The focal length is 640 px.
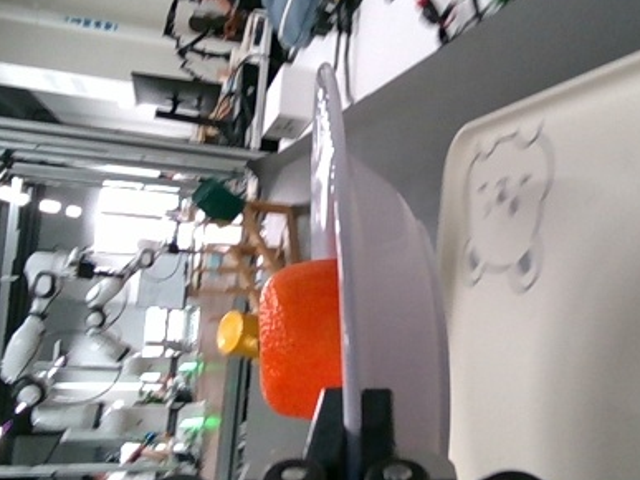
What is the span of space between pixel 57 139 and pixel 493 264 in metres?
1.25

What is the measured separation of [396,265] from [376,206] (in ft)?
0.06

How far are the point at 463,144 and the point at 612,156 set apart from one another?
17.4cm

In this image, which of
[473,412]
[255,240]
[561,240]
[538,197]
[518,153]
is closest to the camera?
[561,240]

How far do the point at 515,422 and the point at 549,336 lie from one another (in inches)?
2.32

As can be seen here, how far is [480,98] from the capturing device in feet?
1.46

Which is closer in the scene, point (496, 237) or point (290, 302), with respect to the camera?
point (290, 302)

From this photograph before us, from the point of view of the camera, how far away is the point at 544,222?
1.121 feet

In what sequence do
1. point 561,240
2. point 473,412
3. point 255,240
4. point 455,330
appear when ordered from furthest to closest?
point 255,240, point 455,330, point 473,412, point 561,240

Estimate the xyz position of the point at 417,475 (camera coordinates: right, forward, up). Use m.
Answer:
(0.018, 0.118, -0.043)

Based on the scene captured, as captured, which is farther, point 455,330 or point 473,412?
point 455,330

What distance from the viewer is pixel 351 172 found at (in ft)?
0.57

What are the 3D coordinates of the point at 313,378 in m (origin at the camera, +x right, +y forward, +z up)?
(-0.002, 0.203, -0.043)

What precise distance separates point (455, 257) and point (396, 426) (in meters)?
0.31

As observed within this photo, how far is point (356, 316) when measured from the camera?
15.1cm

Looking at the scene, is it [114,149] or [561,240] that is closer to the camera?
[561,240]

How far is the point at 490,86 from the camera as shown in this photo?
1.420 feet

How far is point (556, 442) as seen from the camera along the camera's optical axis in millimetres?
314

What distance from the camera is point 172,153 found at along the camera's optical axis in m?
1.47

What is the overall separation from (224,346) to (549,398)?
0.79 metres

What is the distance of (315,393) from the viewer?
0.20m

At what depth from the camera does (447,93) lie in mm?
506

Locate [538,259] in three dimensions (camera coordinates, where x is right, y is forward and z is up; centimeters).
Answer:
(12.2, 34.7, -1.1)
